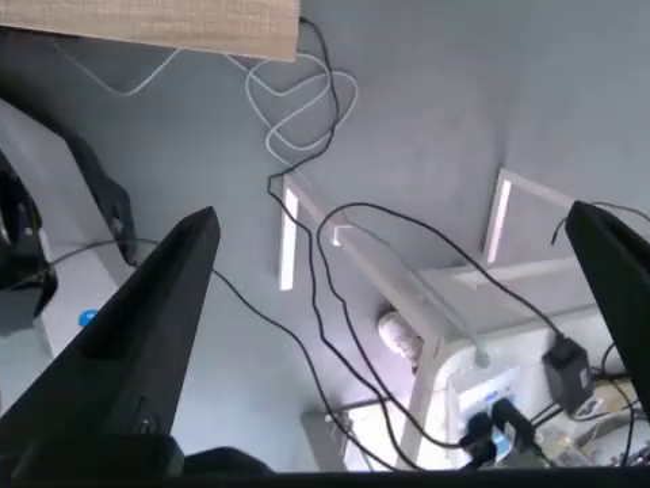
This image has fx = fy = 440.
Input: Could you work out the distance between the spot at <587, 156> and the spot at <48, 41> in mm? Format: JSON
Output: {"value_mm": 1677}
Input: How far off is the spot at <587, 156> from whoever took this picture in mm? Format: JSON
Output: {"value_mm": 1596}
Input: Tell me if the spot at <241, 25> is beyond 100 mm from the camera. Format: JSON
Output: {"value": true}
